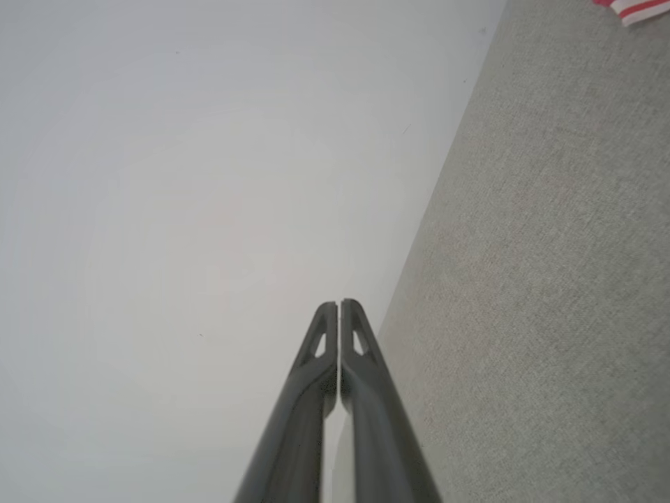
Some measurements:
### The surface at (215, 442) is how far from the camera?
76.1 centimeters

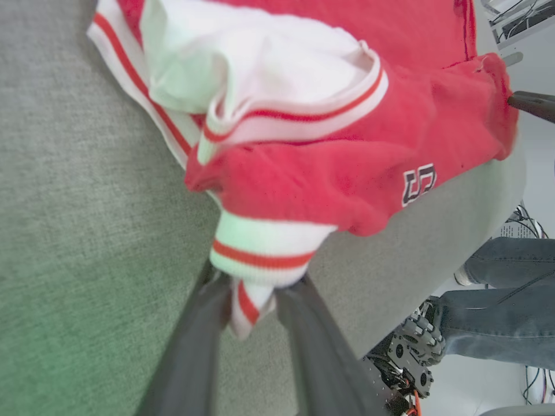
### The surface at (66, 279) is how far from the camera?
10.0 centimeters

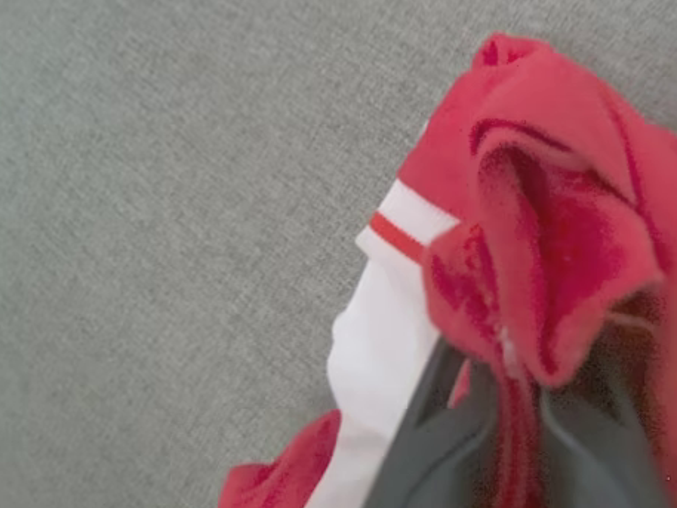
### The surface at (15, 71) is how far from the camera?
26.9 centimeters

